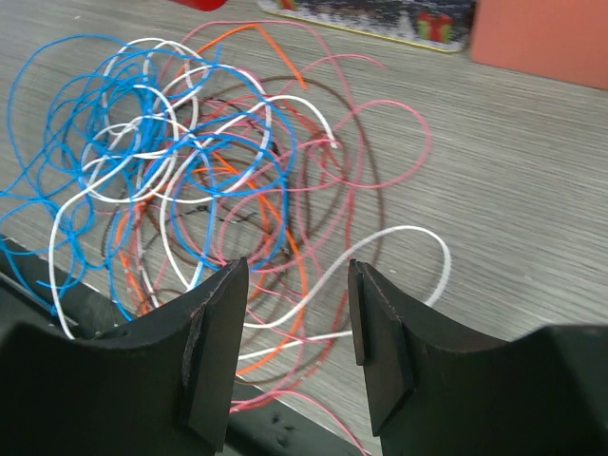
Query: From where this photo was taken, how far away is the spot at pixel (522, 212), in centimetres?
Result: 21.7 cm
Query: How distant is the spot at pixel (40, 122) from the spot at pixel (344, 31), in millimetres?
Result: 292 mm
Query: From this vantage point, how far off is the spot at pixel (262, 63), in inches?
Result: 11.2 in
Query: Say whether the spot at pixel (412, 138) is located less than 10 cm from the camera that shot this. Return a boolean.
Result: False
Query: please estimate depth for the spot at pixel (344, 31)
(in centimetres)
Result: 26.9 cm
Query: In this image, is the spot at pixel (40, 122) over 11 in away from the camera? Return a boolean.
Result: True
